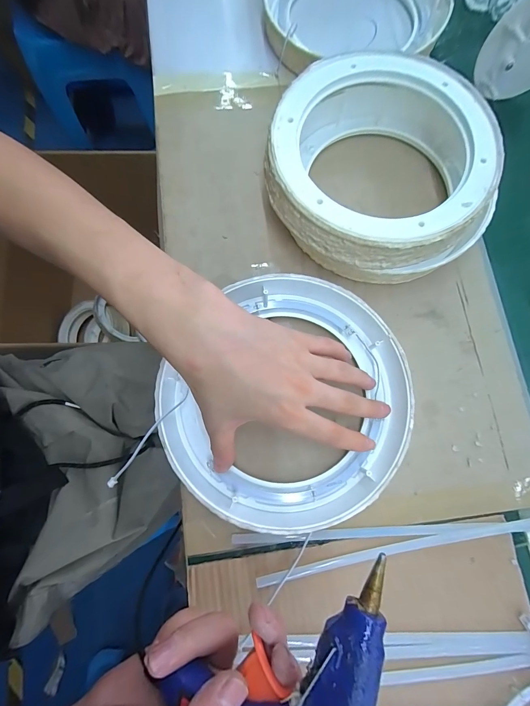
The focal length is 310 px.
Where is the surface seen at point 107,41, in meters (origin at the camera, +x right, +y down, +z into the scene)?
(-0.355, -0.702, 0.704)

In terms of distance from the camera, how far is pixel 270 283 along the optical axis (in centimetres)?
29.4

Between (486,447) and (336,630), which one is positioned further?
(486,447)

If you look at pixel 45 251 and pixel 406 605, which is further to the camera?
pixel 406 605

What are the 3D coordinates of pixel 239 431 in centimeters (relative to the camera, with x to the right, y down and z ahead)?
(-2.4, 7.3, 29.1)

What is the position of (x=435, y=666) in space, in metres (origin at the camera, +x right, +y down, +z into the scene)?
(0.137, 0.251, 0.251)

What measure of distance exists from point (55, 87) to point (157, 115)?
790mm

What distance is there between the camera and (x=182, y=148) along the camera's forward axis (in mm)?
361

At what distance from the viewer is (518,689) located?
0.25 m

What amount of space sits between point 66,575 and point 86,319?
0.87 meters

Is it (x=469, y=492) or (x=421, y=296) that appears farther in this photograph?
(x=421, y=296)

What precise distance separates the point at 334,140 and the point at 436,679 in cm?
50.9

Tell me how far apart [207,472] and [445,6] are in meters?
0.57

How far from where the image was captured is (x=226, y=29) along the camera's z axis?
518mm

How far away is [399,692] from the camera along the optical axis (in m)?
0.25

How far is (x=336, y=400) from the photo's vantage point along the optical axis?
24.9cm

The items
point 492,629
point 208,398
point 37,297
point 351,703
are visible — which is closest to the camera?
point 351,703

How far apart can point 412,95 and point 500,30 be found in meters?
0.09

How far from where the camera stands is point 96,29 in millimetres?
686

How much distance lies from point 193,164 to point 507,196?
40.4 cm

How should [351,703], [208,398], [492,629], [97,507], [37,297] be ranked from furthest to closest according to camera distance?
[37,297] → [97,507] → [492,629] → [208,398] → [351,703]

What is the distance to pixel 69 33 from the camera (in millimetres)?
697

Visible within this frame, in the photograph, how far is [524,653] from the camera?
0.25 m
